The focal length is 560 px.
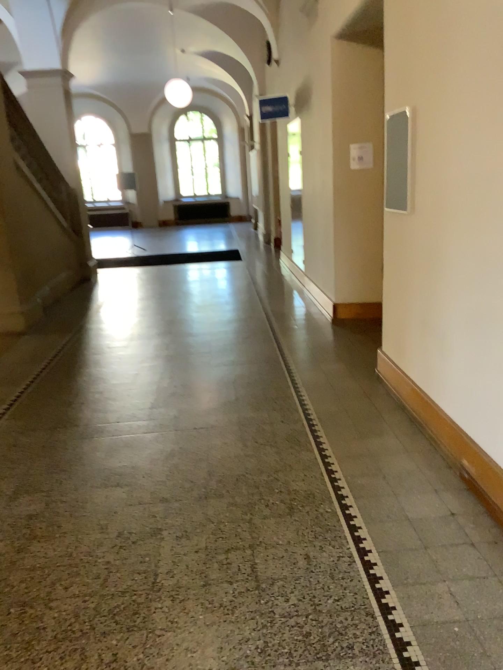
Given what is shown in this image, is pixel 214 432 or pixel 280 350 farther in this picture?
pixel 280 350

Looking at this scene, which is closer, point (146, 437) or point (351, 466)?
point (351, 466)

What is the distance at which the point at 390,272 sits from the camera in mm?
3654

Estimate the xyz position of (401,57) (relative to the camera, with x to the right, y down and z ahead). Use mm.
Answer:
(899, -1615, 3330)

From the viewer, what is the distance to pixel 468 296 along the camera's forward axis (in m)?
2.60

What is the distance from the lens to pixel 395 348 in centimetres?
372

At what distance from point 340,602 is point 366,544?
36cm

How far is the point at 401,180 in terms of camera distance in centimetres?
339

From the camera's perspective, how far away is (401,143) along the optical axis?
3.37 metres

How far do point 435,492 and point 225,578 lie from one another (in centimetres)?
111

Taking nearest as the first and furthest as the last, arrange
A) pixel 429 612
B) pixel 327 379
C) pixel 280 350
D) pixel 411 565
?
pixel 429 612 < pixel 411 565 < pixel 327 379 < pixel 280 350

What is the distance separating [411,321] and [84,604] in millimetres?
2396

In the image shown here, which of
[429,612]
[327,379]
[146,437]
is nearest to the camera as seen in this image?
[429,612]

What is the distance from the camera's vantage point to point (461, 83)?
251 centimetres

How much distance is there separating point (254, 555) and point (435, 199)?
1.99 m

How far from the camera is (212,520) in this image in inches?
101

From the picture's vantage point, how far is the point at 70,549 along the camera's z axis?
240 cm

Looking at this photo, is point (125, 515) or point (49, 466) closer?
point (125, 515)

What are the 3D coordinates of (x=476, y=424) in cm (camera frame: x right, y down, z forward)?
(105, 45, 259)

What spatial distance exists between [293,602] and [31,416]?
8.22 feet

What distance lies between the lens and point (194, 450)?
10.6ft

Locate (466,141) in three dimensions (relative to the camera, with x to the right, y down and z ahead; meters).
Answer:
(0.97, -0.84, 2.50)

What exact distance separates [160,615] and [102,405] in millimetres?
2131
